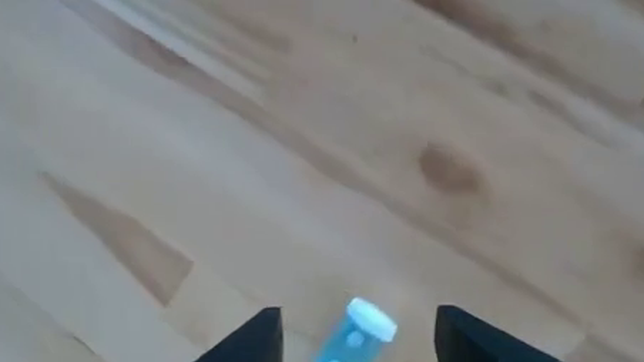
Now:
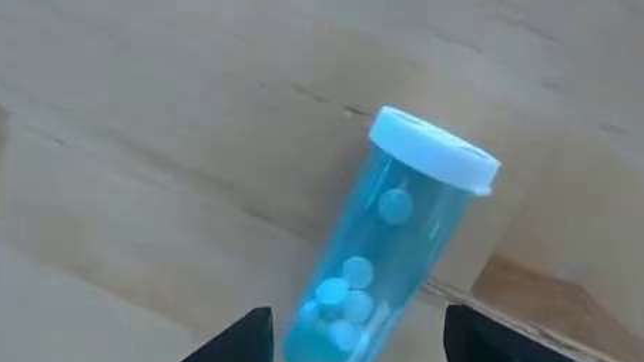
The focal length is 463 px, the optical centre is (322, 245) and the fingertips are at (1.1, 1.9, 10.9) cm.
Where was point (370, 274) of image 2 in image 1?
out of view
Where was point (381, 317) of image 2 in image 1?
out of view
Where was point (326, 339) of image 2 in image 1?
out of view
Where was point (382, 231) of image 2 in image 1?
[347, 350]
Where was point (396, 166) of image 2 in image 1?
[354, 322]
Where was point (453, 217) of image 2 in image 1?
[376, 349]
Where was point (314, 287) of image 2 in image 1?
out of view
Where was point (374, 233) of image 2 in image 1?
[343, 350]
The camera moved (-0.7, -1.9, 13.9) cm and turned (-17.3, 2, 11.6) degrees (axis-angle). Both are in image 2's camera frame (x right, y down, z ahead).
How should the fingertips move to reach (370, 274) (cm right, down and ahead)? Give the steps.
In image 1: out of view, so can't triangulate
Estimated depth: about 10.4 cm
Right of the camera = (x - centre x) * depth / focal length = (370 - 322) * 10.4 / 463 = 1.1 cm
Down from the camera = (y - centre y) * depth / focal length = (274 - 245) * 10.4 / 463 = 0.7 cm
From the fingertips = (right, down, depth) - fingertips = (1.1, 0.7, 10.4) - (1.1, 1.9, 10.9) = (0.0, -1.2, -0.5) cm
Between the fingers? maybe
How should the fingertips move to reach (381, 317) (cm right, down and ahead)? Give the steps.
In image 1: out of view, so can't triangulate
Estimated depth: about 10.8 cm
Right of the camera = (x - centre x) * depth / focal length = (381 - 322) * 10.8 / 463 = 1.4 cm
Down from the camera = (y - centre y) * depth / focal length = (317 - 245) * 10.8 / 463 = 1.7 cm
From the fingertips = (right, down, depth) - fingertips = (1.4, 1.7, 10.8) - (1.1, 1.9, 10.9) = (0.3, -0.2, -0.1) cm
Between the fingers? yes
